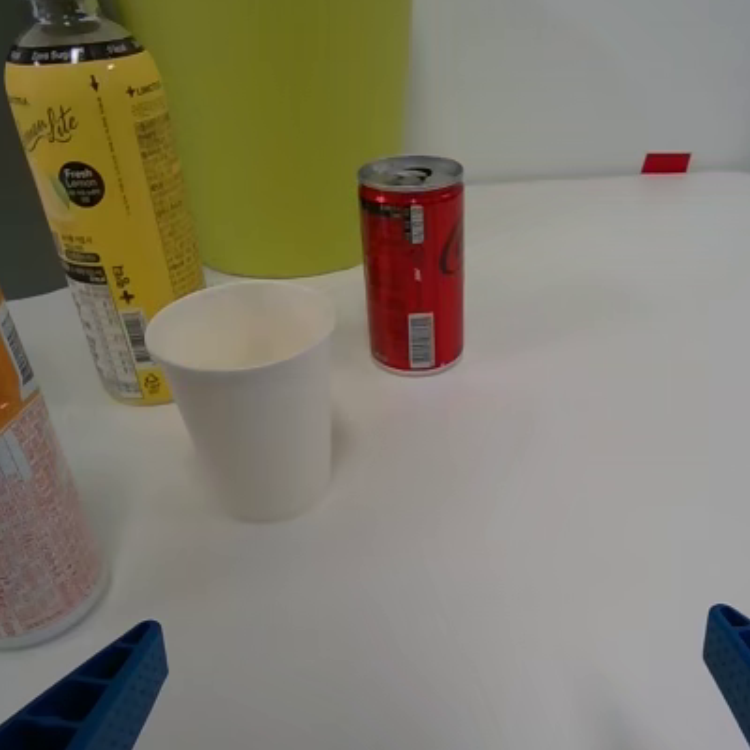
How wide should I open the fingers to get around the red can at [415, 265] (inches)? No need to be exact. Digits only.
2
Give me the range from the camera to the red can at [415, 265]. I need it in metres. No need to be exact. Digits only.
0.36
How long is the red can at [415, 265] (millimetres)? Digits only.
111
